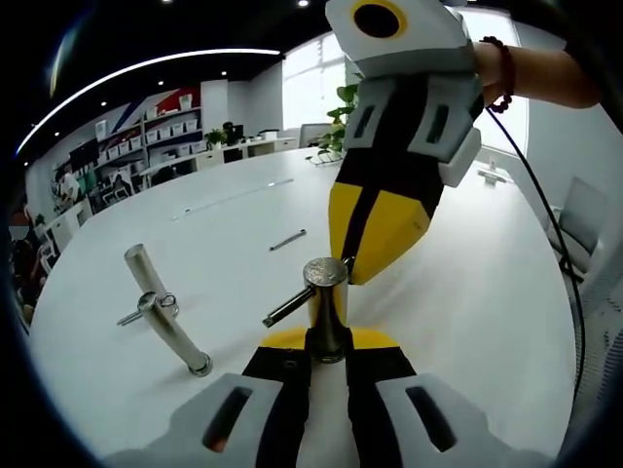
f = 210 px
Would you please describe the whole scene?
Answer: A wide-angle view shows a large white table in an office-like room with shelves, plants and bright windows. Two grippers in grey, black and yellow meet around an upright part in the foreground, and a few other parts lie on the table.
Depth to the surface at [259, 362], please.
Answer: The distance from the camera to the surface at [259, 362] is 6.9 cm.
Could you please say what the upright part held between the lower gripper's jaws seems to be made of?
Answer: It seems to be made of metal.
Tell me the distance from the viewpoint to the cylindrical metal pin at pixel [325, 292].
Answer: The cylindrical metal pin at pixel [325, 292] is at a depth of 8.4 cm.
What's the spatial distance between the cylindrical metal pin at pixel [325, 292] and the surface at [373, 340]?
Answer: The distance separating the cylindrical metal pin at pixel [325, 292] and the surface at [373, 340] is roughly 3.4 cm.
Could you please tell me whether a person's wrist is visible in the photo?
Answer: Yes, a wrist wearing a beaded bracelet is visible at the upper right.
